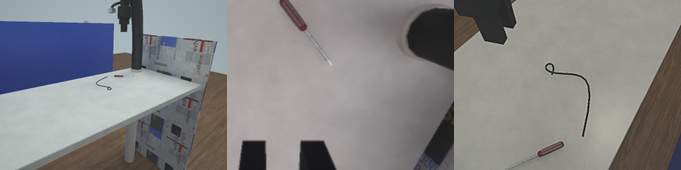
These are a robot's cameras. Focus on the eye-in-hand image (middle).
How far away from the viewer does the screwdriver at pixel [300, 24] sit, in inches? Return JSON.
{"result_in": 14.8}
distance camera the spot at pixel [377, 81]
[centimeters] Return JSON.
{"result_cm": 46.9}
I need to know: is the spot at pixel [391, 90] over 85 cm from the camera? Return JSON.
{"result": false}
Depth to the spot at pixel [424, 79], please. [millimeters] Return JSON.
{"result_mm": 495}
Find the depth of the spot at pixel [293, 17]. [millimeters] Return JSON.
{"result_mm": 370}
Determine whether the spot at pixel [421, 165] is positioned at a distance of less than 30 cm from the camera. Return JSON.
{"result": false}
